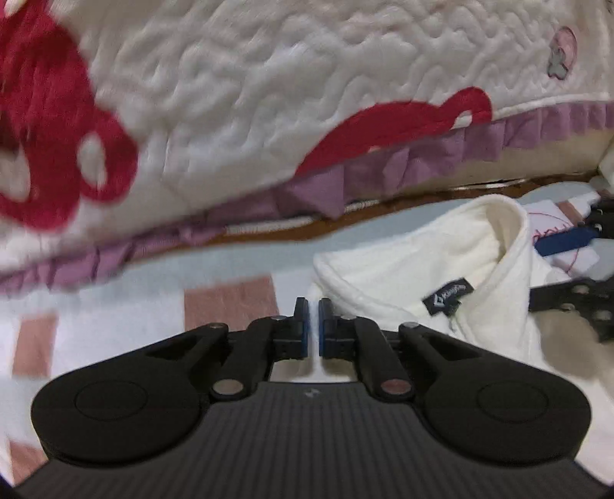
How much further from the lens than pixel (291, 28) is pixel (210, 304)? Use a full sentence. Relative to pixel (291, 28), pixel (210, 304) is further back by 0.039 m.
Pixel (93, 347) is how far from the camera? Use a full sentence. Along the camera's viewing axis, pixel (93, 347) is 0.143 m out.
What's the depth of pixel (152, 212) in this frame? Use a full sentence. From the viewpoint of this photo, pixel (152, 212) is 0.205 m away.
